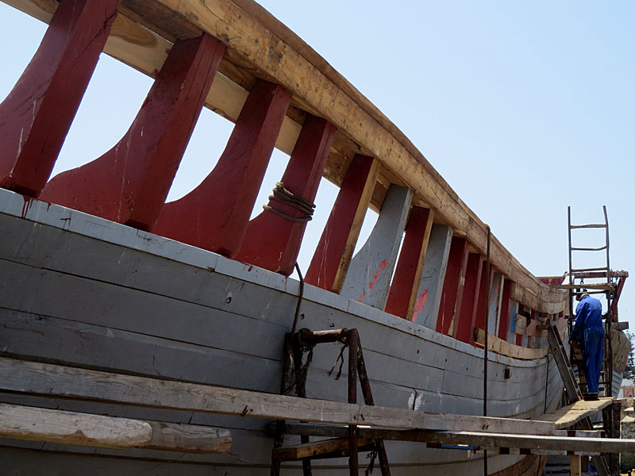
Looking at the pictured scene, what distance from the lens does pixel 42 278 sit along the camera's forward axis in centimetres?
235

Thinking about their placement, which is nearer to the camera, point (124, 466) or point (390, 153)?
point (124, 466)

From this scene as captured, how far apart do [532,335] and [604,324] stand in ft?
13.9

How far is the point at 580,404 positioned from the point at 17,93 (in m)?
8.47

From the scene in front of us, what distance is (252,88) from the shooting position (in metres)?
3.51

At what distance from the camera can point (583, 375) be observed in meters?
10.1

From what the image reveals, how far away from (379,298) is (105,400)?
282 centimetres

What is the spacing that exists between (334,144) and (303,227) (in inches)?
33.1

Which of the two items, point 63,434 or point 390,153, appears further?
point 390,153

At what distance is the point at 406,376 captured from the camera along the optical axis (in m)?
4.70

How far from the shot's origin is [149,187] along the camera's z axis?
280 centimetres

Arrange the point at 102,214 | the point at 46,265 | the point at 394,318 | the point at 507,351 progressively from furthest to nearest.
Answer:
the point at 507,351, the point at 394,318, the point at 102,214, the point at 46,265

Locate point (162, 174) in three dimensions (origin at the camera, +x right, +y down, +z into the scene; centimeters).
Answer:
(-73, -30, 286)

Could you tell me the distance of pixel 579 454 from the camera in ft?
18.4

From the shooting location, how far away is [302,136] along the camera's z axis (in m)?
3.89

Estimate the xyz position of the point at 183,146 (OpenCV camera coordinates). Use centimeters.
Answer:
(-65, -45, 296)

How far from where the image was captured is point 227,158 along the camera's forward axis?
3.38 meters

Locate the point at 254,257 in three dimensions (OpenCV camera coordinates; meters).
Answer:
(-0.38, 0.12, 3.62)

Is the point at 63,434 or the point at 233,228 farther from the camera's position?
the point at 233,228

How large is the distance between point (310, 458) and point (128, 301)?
1.35 metres

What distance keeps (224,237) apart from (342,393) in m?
1.40

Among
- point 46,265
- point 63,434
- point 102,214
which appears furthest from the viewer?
point 102,214

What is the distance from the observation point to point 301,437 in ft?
11.7
